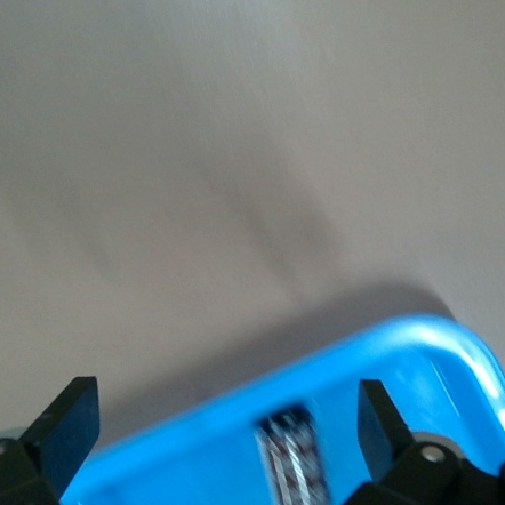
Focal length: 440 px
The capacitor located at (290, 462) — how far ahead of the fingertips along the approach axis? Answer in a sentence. The along-axis distance from the fingertips to the capacitor located at (290, 462) works out to 38 mm.
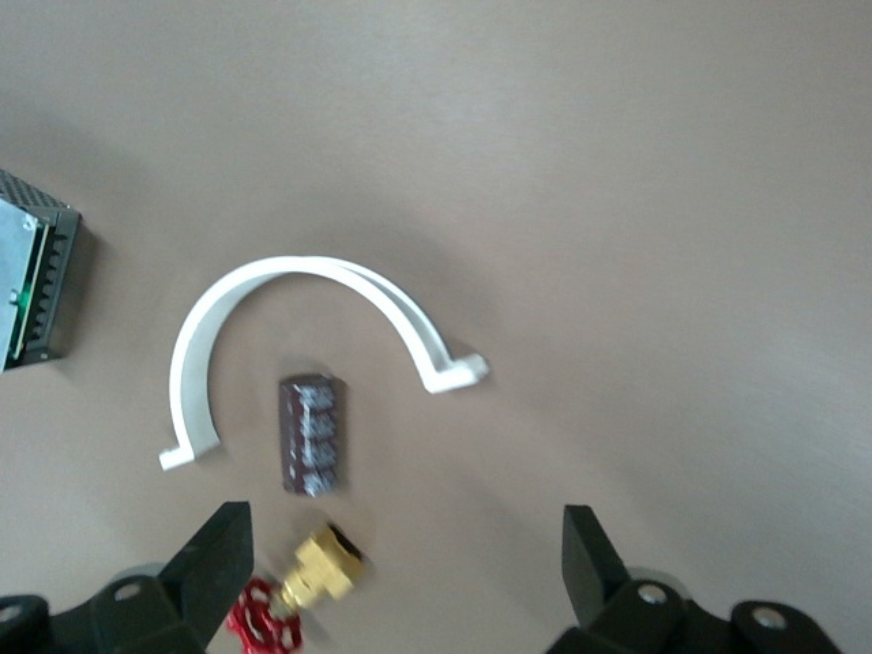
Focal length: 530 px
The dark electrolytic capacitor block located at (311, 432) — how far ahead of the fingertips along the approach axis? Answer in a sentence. The along-axis distance from the fingertips to the dark electrolytic capacitor block located at (311, 432) works out to 113 mm.
